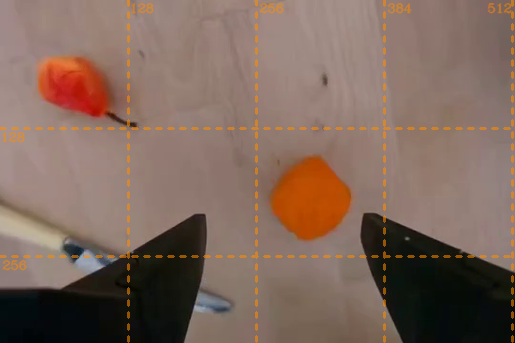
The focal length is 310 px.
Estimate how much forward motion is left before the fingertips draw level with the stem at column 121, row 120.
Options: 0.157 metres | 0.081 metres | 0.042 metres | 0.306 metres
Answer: 0.081 metres
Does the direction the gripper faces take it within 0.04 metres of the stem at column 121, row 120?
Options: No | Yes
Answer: No
